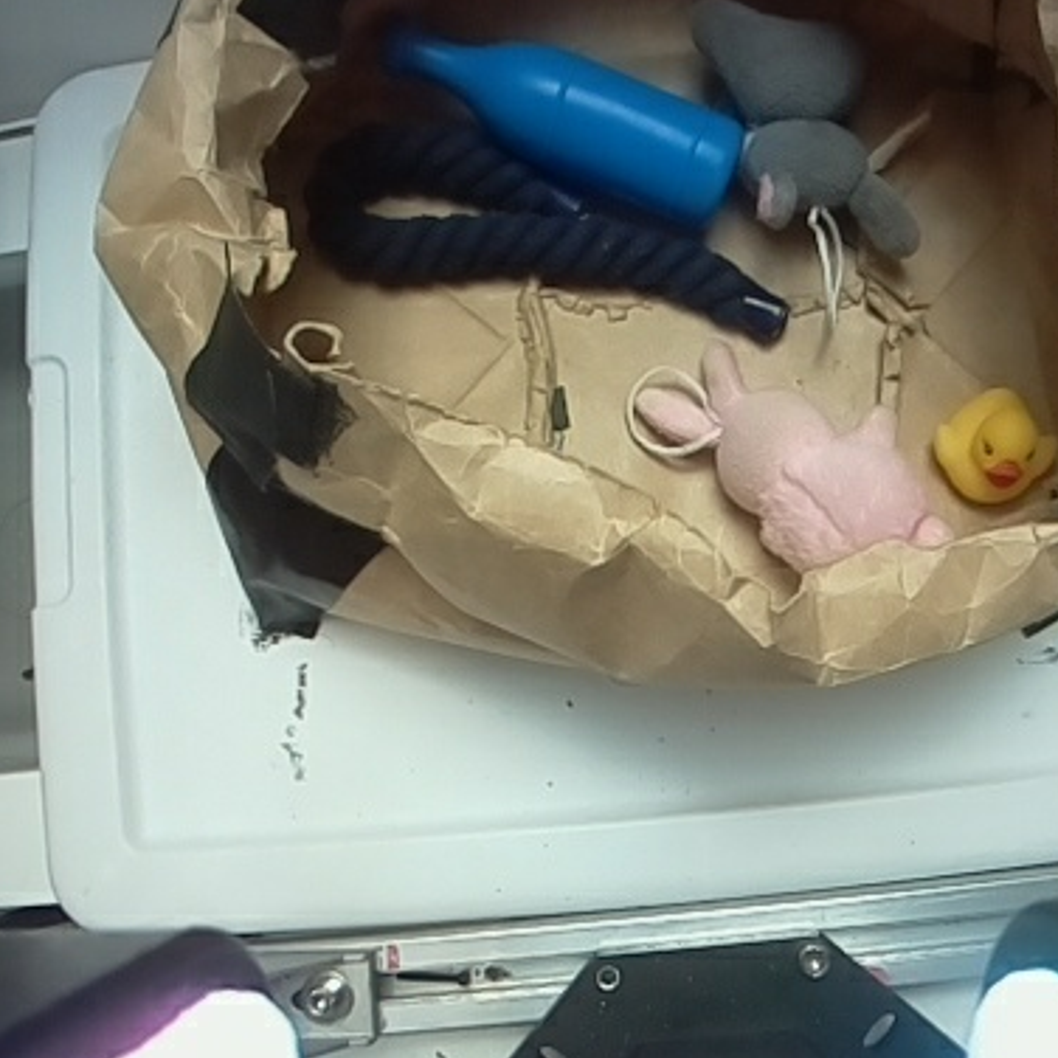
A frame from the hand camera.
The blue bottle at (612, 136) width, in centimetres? 3.3 centimetres
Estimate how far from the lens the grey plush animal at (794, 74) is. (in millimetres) 269 millimetres
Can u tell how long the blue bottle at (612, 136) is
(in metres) 0.114 metres
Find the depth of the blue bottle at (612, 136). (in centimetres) 27.5 centimetres
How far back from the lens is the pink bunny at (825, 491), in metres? 0.254 metres
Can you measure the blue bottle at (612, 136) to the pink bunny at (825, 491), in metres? 0.128 metres
